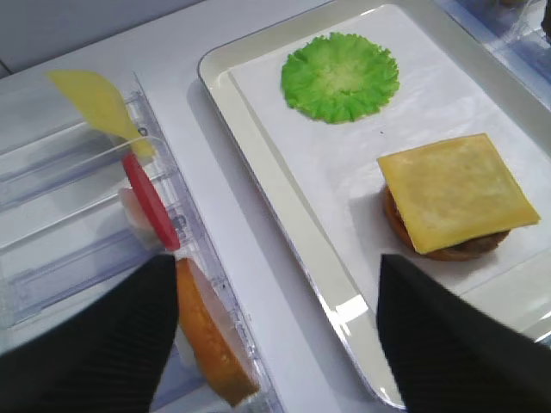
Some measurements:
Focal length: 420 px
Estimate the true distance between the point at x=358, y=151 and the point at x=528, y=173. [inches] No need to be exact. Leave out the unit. 6
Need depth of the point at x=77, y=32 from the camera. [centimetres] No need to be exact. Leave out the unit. 47
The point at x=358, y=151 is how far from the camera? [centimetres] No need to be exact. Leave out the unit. 38
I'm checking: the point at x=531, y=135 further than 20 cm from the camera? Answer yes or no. Yes.
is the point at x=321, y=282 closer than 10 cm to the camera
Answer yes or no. No.
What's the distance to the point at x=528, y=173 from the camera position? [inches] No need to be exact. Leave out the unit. 14
